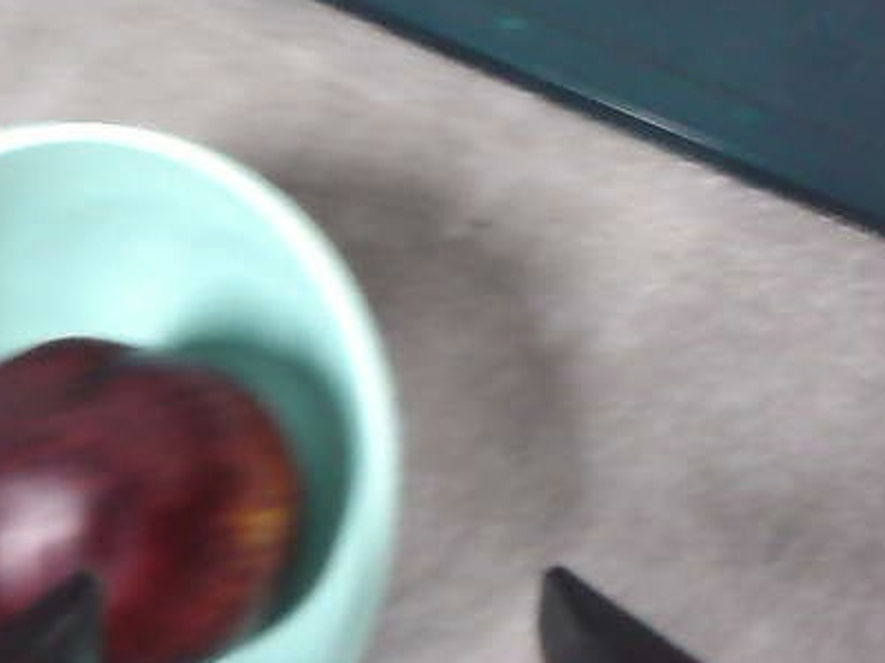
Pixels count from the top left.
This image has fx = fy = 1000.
Question: If I add a logo on one half, which half makes it overlap the part of the bowl at pixel (18, 238), right or left?
Answer: left

Question: If the image is split into two equal columns numbered 0 and 1 from the left, which holds the bowl at pixel (18, 238), column 1 or column 0?
Answer: column 0

